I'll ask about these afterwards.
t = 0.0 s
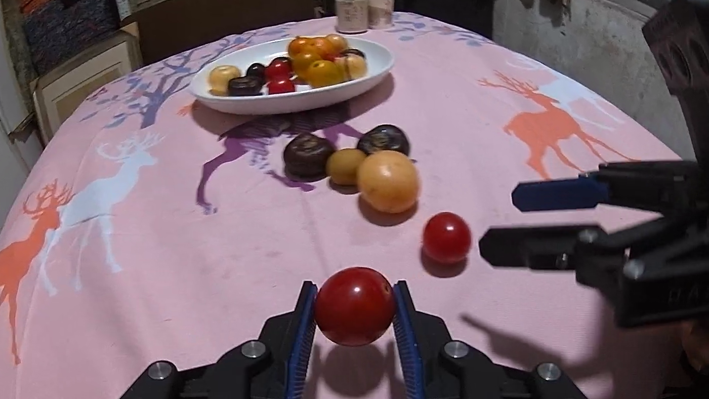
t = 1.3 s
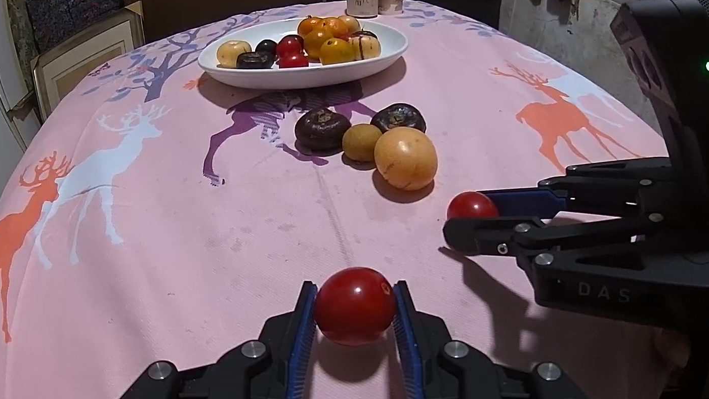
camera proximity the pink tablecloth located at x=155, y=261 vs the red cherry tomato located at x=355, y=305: the red cherry tomato
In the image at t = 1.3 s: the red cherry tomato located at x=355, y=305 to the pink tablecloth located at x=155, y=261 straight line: 13 centimeters
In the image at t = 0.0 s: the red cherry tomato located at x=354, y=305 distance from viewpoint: 10 centimeters
